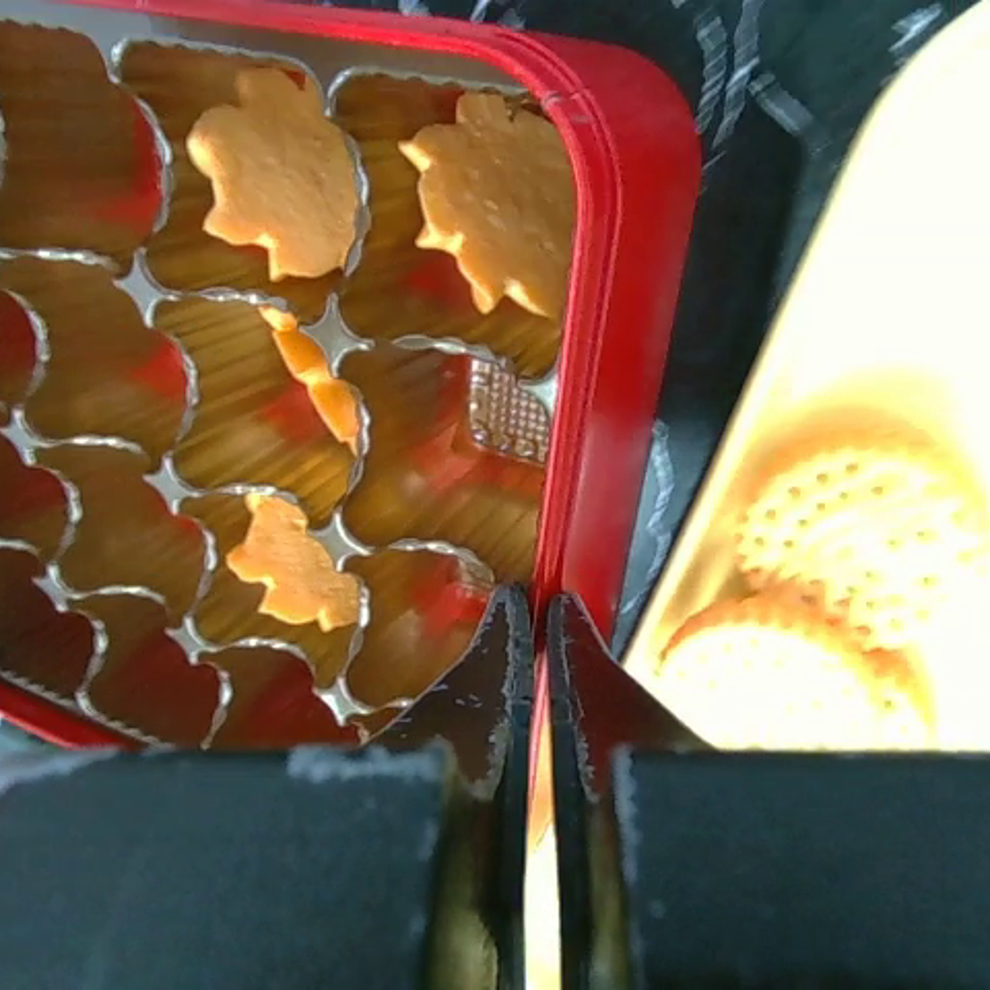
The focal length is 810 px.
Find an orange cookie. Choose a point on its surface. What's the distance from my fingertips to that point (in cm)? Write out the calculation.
Where the fingertips would meet: at (543, 609), depth ≈ 14.9 cm
Orange cookie: at (277, 159), depth ≈ 14.2 cm
Forward = object depth - fingertip depth = 14.2 - 14.9 = -0.7 cm
Right of the fingertips ≈ -4.7 cm
Down from the fingertips ≈ -8.0 cm
Straight-line distance = √(forward² + right² + down²) = √((-0.7)² + (-4.7)² + (-8.0)²) = 9.3 cm
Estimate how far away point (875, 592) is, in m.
0.160
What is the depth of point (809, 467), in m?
0.157
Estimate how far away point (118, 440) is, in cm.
17.8
